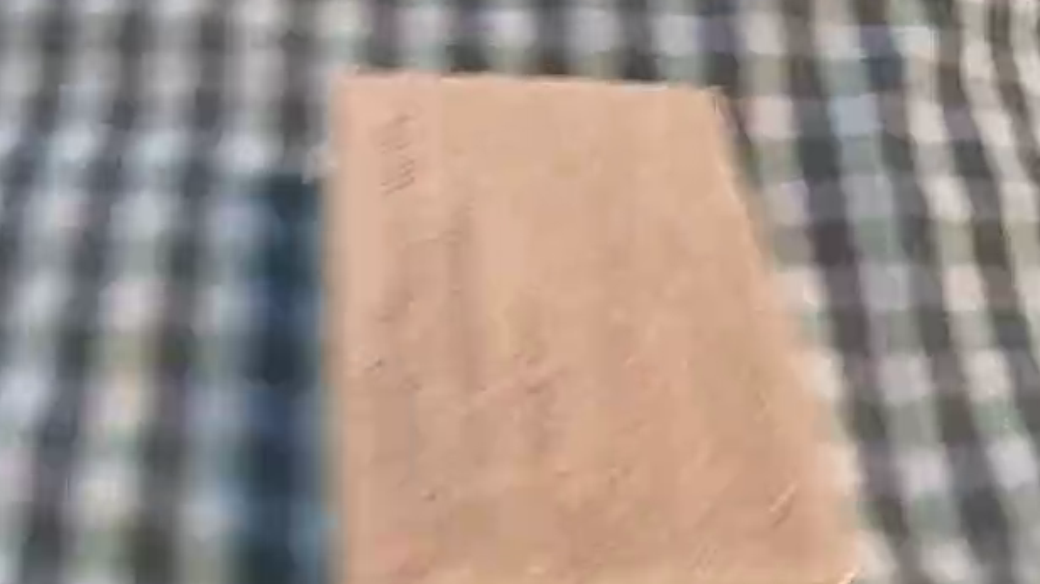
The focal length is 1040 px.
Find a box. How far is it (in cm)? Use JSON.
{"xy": [586, 448], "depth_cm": 14.5}
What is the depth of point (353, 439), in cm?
14.0
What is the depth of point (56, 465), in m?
0.157
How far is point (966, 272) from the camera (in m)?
0.197
